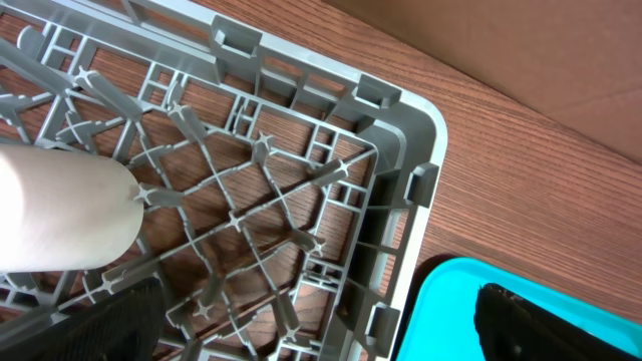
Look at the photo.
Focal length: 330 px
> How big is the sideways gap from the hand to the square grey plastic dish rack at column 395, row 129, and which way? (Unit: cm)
right by 5.8
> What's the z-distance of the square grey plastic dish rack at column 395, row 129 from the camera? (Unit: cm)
25.3
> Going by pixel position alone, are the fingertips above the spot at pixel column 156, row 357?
yes
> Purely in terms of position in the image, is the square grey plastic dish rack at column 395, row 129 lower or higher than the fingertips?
higher
